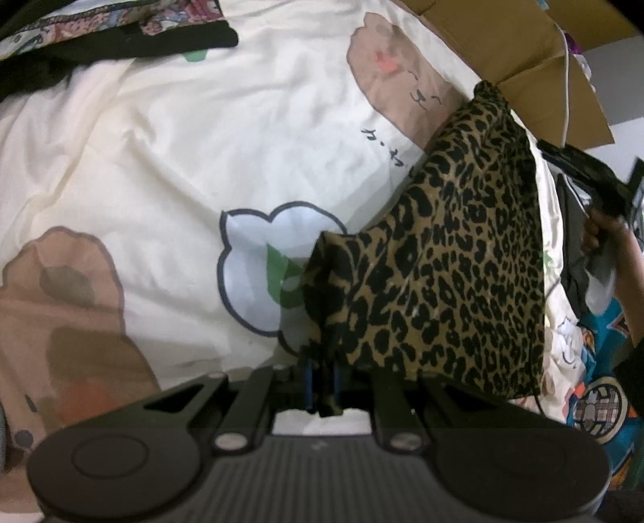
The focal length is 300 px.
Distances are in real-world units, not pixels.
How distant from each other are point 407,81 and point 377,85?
5.2cm

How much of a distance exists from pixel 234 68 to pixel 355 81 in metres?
0.104

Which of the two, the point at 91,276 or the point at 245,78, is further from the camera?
the point at 245,78

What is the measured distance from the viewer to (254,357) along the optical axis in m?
0.149

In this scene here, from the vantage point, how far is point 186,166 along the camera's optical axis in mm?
141

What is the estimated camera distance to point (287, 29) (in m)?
0.179

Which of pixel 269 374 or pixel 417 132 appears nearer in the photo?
pixel 269 374

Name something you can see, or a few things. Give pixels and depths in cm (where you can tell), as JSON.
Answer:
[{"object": "leopard-print fabric garment", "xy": [443, 258]}, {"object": "cream cartoon-print bed cover", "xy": [161, 161], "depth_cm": 13.4}]

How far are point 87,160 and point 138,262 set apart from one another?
67 mm

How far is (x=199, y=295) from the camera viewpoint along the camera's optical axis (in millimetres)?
139

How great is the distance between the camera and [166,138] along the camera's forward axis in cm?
13.6

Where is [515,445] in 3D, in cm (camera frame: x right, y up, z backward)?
(4.5, -3.8, -4.9)

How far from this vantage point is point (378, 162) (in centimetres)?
20.9

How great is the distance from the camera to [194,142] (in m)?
0.144

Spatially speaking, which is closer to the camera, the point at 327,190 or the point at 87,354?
the point at 87,354

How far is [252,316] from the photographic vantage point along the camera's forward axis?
0.497 feet

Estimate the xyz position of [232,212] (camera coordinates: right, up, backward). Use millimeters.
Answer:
(-46, 36, -152)

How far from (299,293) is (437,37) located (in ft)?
1.438
